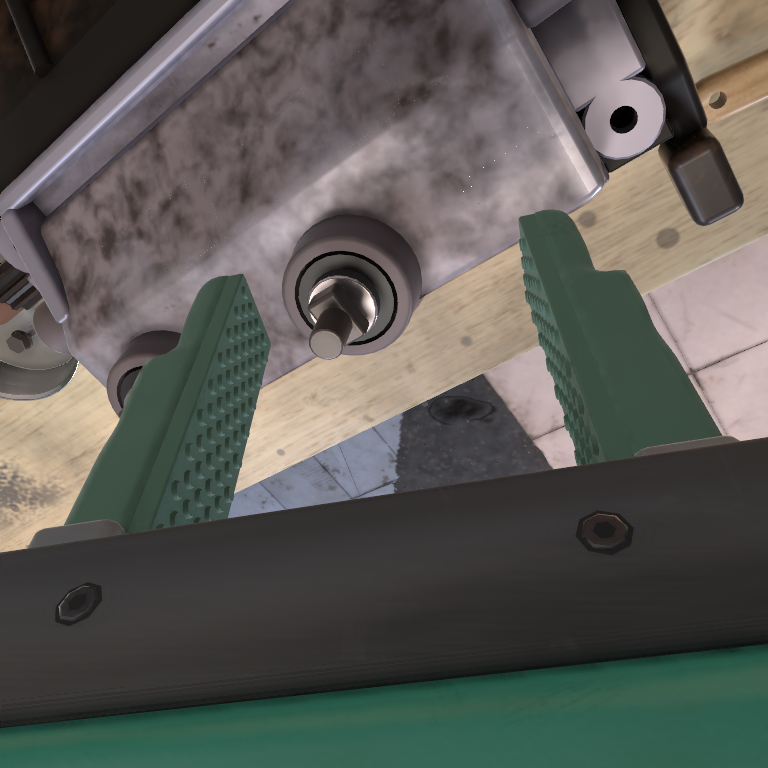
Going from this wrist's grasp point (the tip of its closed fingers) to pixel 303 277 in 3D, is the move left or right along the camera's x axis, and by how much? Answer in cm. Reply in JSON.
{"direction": "left", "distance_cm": 2.9}

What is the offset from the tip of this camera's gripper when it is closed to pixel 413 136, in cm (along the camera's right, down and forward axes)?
(0.9, -5.7, 6.6)

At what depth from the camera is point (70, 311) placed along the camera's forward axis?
29.0 cm

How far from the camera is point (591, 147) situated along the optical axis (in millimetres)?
232

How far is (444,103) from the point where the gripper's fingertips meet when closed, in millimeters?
90

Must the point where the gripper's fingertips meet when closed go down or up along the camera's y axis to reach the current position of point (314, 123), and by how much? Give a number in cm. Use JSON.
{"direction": "up", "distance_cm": 6.6}

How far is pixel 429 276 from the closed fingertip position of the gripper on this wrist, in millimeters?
95

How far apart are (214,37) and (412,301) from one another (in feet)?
0.410

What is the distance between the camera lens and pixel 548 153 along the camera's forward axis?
0.213 meters

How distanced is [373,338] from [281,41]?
108mm

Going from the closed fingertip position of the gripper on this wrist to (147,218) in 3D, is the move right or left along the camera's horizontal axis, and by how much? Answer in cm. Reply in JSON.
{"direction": "left", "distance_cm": 9.5}

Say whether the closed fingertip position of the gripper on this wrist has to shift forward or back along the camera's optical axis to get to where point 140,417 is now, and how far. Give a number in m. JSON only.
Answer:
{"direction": "back", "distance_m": 0.039}

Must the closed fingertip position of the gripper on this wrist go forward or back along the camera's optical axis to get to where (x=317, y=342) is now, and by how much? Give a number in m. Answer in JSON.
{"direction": "forward", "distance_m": 0.059}

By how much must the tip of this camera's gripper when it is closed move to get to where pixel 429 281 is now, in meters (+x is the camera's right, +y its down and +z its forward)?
(0.016, -0.015, 0.094)

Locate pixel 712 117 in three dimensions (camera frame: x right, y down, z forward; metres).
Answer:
(0.173, -0.140, 0.354)

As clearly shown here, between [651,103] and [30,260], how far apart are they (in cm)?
25.7

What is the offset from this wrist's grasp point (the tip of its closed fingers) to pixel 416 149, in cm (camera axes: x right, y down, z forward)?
(1.0, -5.4, 6.8)

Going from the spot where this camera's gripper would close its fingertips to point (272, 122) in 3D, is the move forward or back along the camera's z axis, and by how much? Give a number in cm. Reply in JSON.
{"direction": "forward", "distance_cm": 8.8}

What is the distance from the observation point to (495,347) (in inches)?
19.58

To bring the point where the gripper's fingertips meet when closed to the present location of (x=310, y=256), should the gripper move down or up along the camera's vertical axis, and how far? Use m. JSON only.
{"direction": "up", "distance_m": 0.021}
